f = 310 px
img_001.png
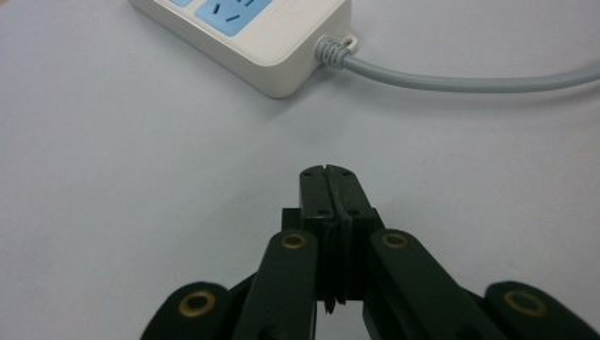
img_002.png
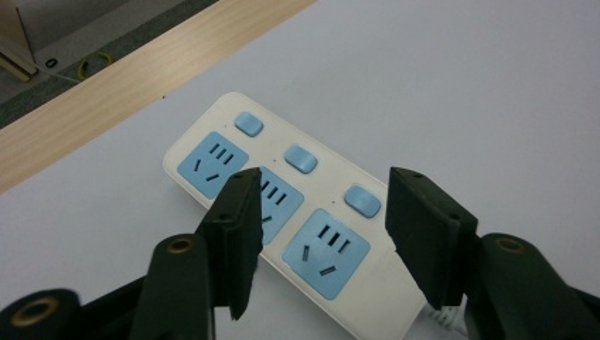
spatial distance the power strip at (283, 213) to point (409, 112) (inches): 4.5
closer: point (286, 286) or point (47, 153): point (286, 286)
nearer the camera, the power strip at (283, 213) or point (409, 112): power strip at (283, 213)
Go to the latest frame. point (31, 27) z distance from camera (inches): 55.9
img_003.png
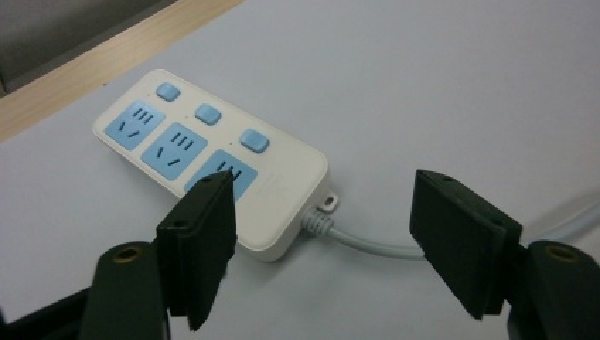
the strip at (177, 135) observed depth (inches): 8.0
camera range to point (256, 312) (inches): 6.9
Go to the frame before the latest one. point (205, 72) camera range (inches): 10.0
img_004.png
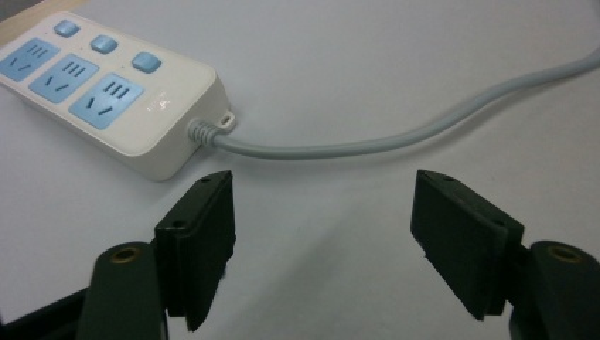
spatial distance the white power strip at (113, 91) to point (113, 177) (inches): 2.0
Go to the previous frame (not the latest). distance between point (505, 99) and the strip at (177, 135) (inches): 9.2
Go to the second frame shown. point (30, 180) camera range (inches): 9.2
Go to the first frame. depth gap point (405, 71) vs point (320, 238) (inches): 3.7
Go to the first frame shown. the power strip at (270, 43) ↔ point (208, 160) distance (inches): 2.8
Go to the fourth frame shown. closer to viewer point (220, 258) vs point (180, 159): point (220, 258)
